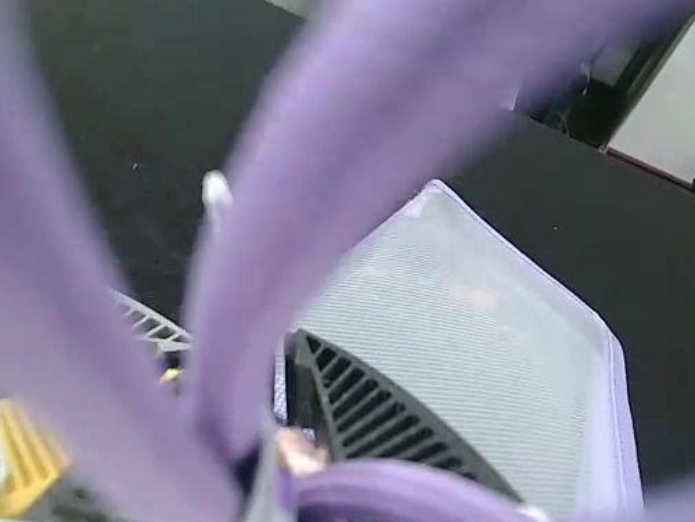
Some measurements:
Which has the larger depth value, the surface at x=359, y=331 or the surface at x=32, y=42?
surface at x=32, y=42
The surface at x=233, y=40 or the surface at x=647, y=370: which one is nearer the camera?
surface at x=647, y=370
If you stretched a string from the surface at x=560, y=465 straight to the surface at x=32, y=42, how long would it be in centimetres?
37.0
Along the viewing direction, how far away is the surface at x=691, y=249 in centimetres?
38.4
When you look at this photo, can you tell me which of the two, the surface at x=560, y=465 or the surface at x=152, y=83, is positioned farther away from the camera that took it?
surface at x=152, y=83
Say how far the surface at x=152, y=83 is from the surface at x=691, y=249. Give it in centimetres.
33.8
